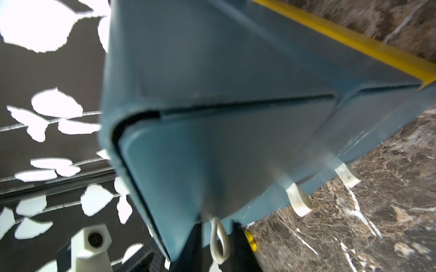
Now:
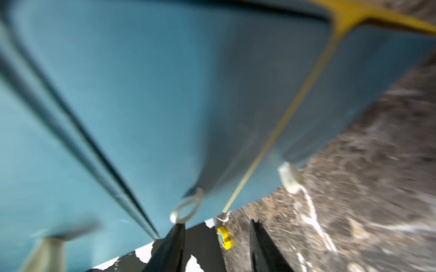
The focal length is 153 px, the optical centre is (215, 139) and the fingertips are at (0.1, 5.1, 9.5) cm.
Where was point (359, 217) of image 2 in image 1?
[402, 204]
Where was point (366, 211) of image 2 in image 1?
[409, 199]
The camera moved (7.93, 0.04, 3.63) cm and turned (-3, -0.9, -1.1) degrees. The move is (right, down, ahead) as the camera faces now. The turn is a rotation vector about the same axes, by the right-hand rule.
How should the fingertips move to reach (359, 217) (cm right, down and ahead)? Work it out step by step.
Match in image 1: (402, 204)
Lens distortion: small
Corrected for the turn = (402, 204) rotated by (3, 0.9, 1.1) degrees = (403, 199)
Shift in x = 403 − 359 = 44 px
Pixels from centre = 403 − 215 = 188 px
Depth = (focal length × move right − pixels from centre × move ahead) ÷ shift = (153 × 7.93 − 188 × 3.63) ÷ 44 = (1213.29 − 682.44) ÷ 44 = 530.85 ÷ 44 = 12.1 cm
Right of the camera ≈ 11.4 cm
Down from the camera ≈ 5.7 cm
Offset = (right, down, depth) − fingertips = (11.4, 5.7, 12.1) − (0.1, 5.1, 9.5) = (11.3, 0.6, 2.6) cm
Between the fingers? no
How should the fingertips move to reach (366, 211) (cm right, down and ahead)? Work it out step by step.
Match in image 1: (409, 199)
Lens distortion: small
Corrected for the turn = (409, 199) rotated by (3, 0.9, 1.1) degrees = (410, 195)
Shift in x = 410 − 366 = 44 px
Pixels from centre = 410 − 215 = 195 px
Depth = (focal length × move right − pixels from centre × move ahead) ÷ shift = (153 × 7.93 − 195 × 3.63) ÷ 44 = (1213.29 − 707.85) ÷ 44 = 505.44 ÷ 44 = 11.5 cm
Right of the camera ≈ 11.4 cm
Down from the camera ≈ 5.0 cm
Offset = (right, down, depth) − fingertips = (11.4, 5.0, 11.5) − (0.1, 5.1, 9.5) = (11.3, -0.1, 2.0) cm
Between the fingers? no
